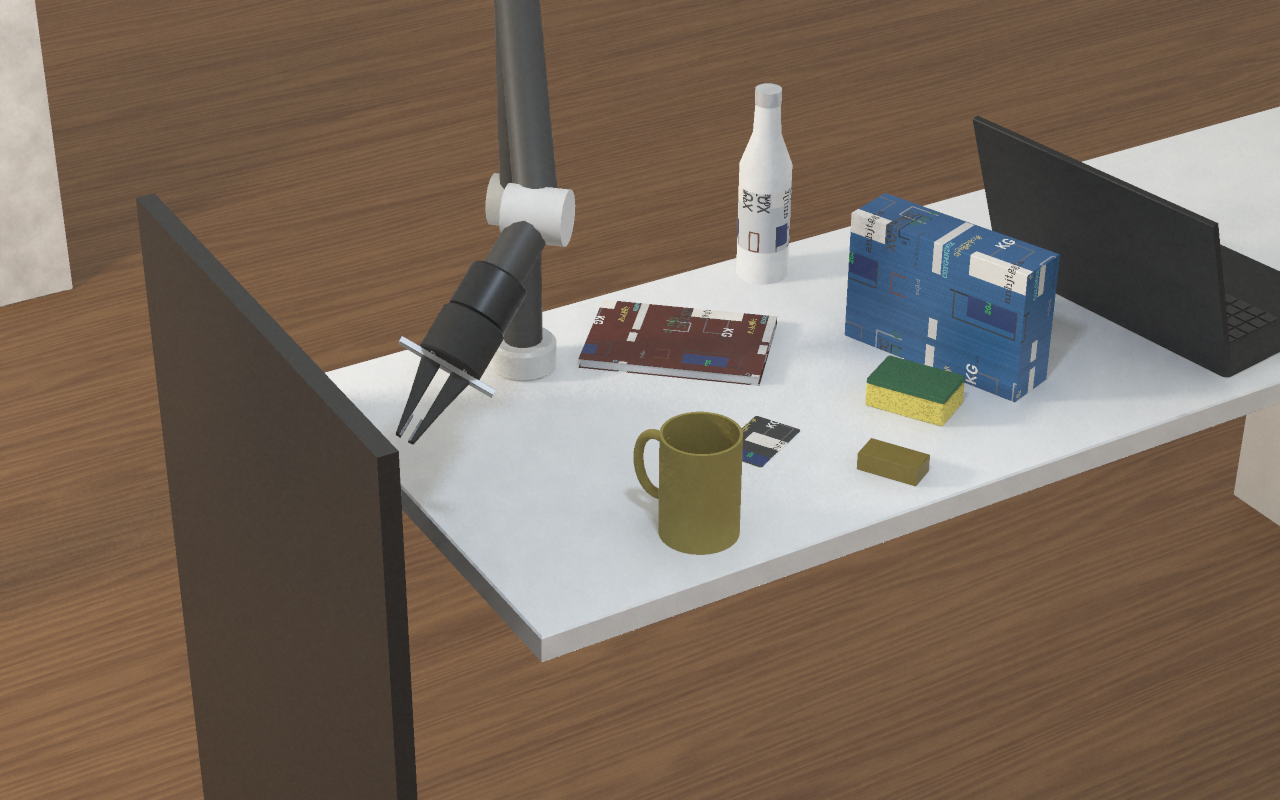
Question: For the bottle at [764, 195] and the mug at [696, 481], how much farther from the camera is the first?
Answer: 0.45 metres

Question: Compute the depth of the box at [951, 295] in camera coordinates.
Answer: 2.55 metres

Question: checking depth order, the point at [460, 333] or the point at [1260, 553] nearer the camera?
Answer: the point at [460, 333]

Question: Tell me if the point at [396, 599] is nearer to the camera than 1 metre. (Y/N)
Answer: N

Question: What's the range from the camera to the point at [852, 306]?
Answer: 2.65 metres

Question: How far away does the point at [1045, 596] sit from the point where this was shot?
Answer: 3.34 metres

